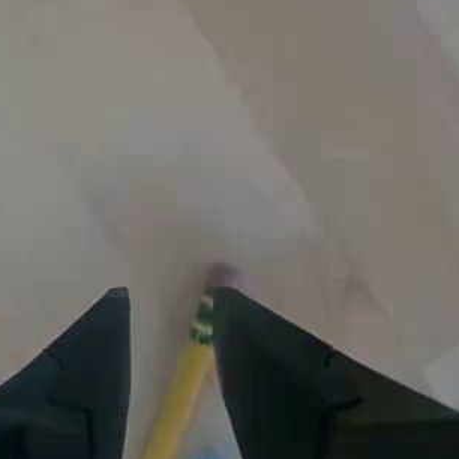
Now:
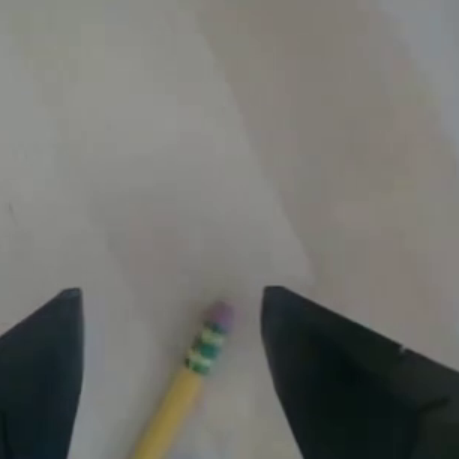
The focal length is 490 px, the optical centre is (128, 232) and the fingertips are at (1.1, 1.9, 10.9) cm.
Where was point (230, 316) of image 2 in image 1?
[233, 279]
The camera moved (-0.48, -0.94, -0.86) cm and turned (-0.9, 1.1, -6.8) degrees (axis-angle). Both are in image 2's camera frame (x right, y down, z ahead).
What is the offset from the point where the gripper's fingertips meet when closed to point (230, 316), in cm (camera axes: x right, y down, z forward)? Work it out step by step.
In image 1: (233, 279)
Lens distortion: small
Without the rotation = (233, 279) rotated by (0.9, -1.1, 6.8) degrees = (217, 283)
Parallax in y = 283 - 316 = -33 px
Pixels from centre = 283 - 232 = 51 px
Depth = (focal length · move down - pixels from centre · move ahead) / parallax = (490 · (-0.94) - 51 · (-0.86)) / (-33) = (-460.6 - (-43.86)) / (-33) = -416.74 / (-33) = 12.6 cm
Right of the camera = (x - centre x) · depth / focal length = (230 - 128) · 12.6 / 490 = 2.6 cm
Down from the camera = (y - centre y) · depth / focal length = (316 - 232) · 12.6 / 490 = 2.2 cm
Offset = (right, down, depth) - fingertips = (2.6, 2.2, 12.6) - (1.1, 1.9, 10.9) = (1.5, 0.3, 1.7) cm
Between the fingers? maybe
